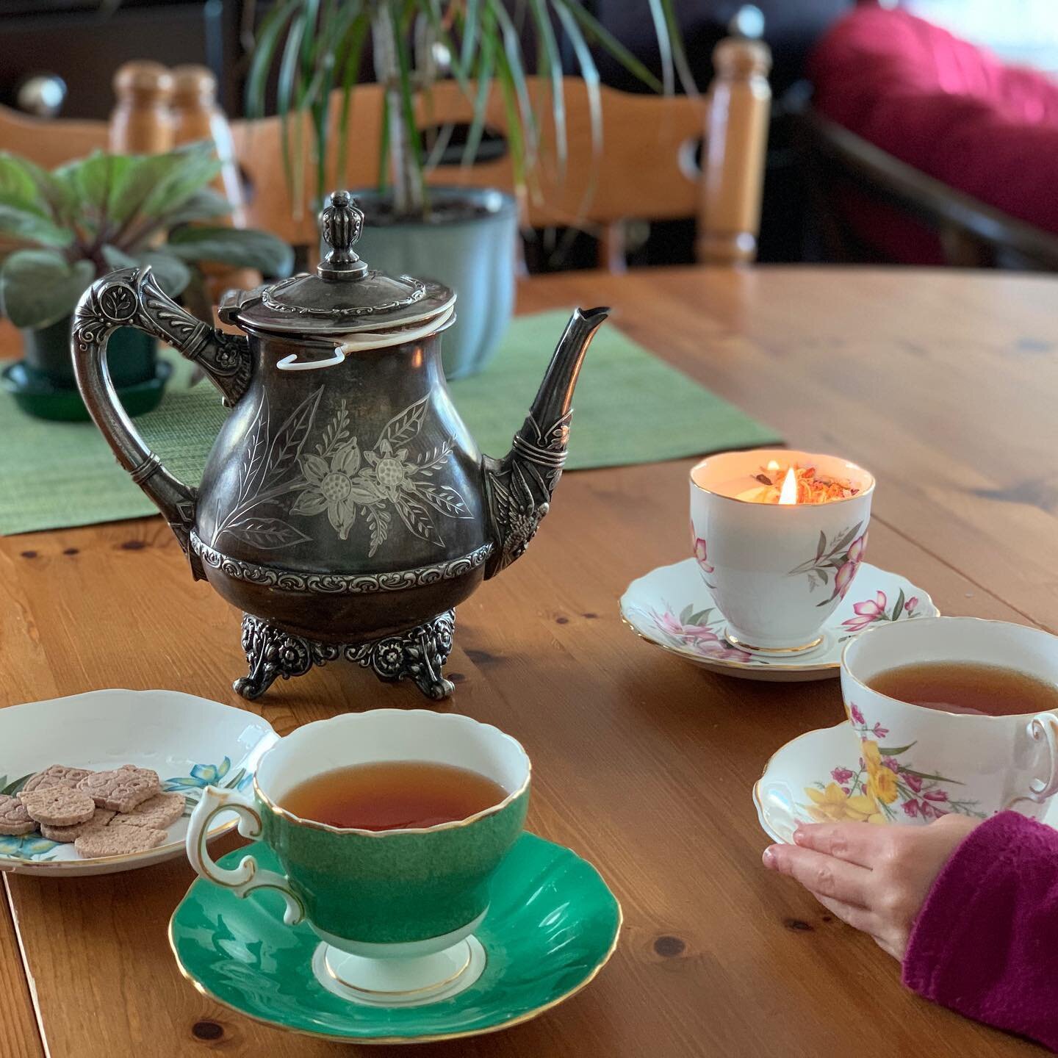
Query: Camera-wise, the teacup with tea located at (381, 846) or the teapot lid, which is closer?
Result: teacup with tea
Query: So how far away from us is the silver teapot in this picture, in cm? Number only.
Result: 89.2
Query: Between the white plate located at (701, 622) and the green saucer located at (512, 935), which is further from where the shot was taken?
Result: white plate
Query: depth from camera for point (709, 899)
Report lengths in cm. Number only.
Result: 81.7
